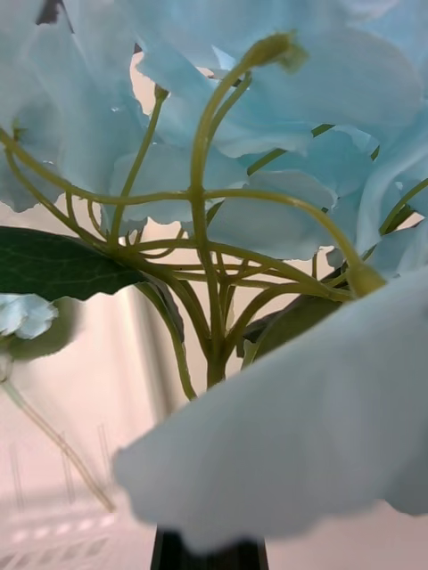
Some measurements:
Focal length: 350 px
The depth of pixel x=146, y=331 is 0.385 m.
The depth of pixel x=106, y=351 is 0.381 m.
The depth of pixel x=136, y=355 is 0.377 m.
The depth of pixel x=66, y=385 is 0.384 m.
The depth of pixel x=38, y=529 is 0.368 m.
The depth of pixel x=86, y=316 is 0.389 m.
